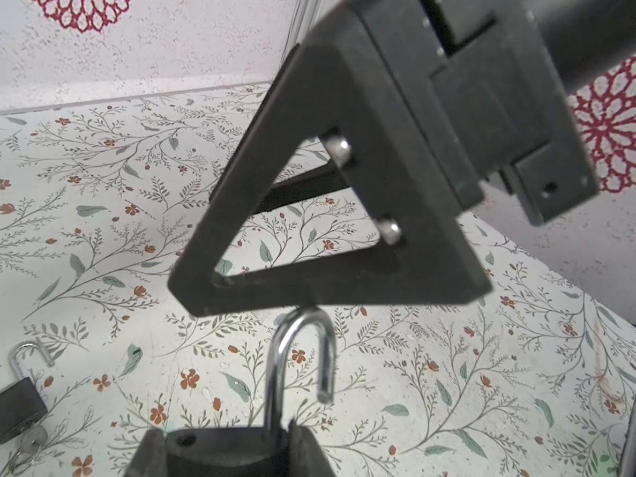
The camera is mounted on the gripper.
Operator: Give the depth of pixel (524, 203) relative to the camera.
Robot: Approximately 3.8 in.
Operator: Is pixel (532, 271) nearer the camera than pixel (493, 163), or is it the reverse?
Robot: That's pixel (493, 163).
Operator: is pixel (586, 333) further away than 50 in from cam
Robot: no
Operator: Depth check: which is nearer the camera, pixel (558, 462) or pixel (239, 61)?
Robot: It's pixel (558, 462).
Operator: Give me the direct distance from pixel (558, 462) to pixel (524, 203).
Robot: Roughly 15.1 in.
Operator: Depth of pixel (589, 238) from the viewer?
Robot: That's 25.3 in.
